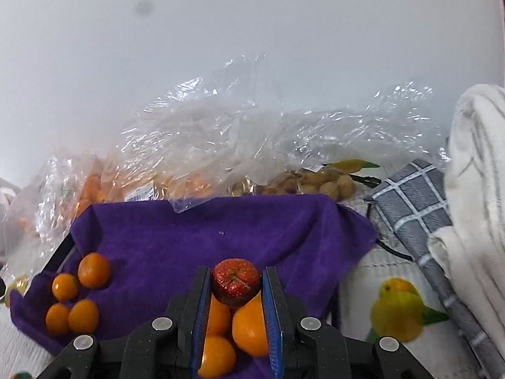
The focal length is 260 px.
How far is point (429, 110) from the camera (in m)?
0.202
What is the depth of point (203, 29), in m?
0.278
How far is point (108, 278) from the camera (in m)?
0.259
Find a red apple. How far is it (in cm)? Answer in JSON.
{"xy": [235, 282], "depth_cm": 10.9}
